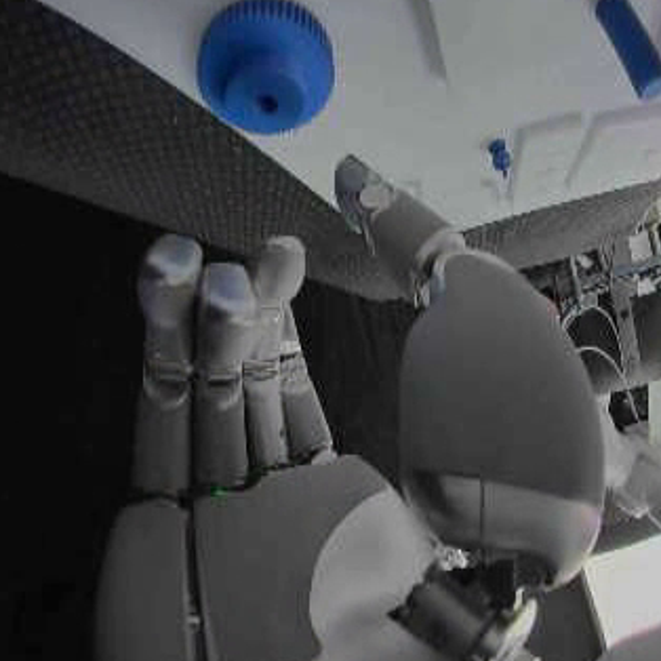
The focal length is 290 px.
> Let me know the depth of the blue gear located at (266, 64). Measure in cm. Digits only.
8.2
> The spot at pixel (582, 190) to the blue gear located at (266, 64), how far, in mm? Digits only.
333
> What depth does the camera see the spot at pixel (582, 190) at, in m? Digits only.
0.221
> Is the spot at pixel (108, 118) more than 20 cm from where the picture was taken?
No.
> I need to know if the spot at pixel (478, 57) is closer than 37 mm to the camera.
No.
